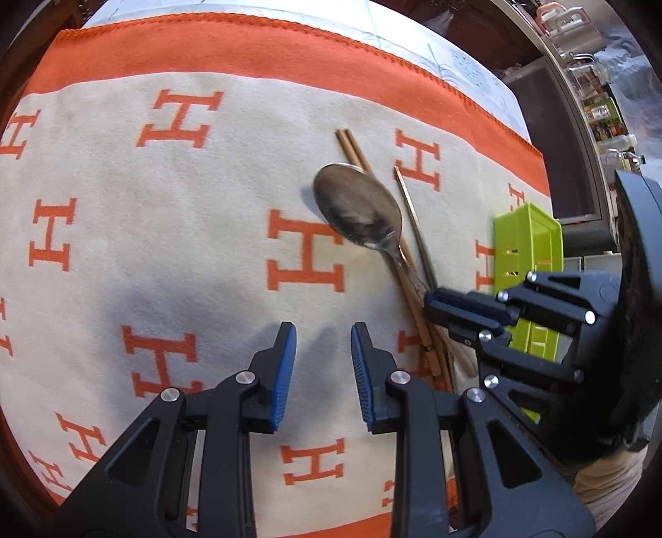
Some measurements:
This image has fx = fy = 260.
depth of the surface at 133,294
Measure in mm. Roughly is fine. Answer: 108 mm or so.
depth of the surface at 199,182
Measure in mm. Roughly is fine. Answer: 124 mm or so.
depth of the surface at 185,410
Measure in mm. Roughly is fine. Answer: 63 mm or so.
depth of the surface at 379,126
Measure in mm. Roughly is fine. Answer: 166 mm or so.
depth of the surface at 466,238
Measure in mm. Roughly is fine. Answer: 192 mm or so.
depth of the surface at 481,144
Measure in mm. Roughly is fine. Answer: 216 mm or so.
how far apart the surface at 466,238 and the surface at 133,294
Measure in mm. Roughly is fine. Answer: That's roughly 242 mm.
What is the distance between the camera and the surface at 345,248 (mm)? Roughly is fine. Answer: Approximately 152 mm.
